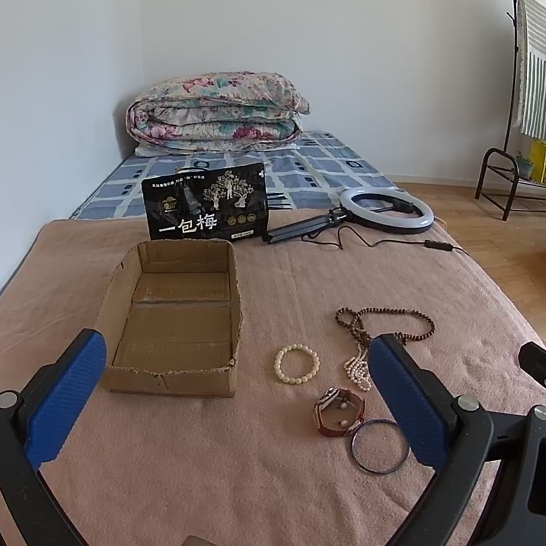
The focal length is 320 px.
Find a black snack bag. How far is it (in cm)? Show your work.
Position in the image: (207, 202)
Edges: (144, 210), (267, 200)
Span in the image = √((267 − 144)² + (210 − 200)²) = 123 px
Physical span ≈ 23.7 cm
Depth = focal length × physical span ÷ span in the image = 320 × 23.7 ÷ 123 = 61.7 cm
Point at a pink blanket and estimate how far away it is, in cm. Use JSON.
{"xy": [284, 279], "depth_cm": 52.5}
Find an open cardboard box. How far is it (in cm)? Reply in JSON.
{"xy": [176, 320], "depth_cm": 43.9}
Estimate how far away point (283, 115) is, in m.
1.19
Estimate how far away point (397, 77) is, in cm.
153.0
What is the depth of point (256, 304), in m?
0.48
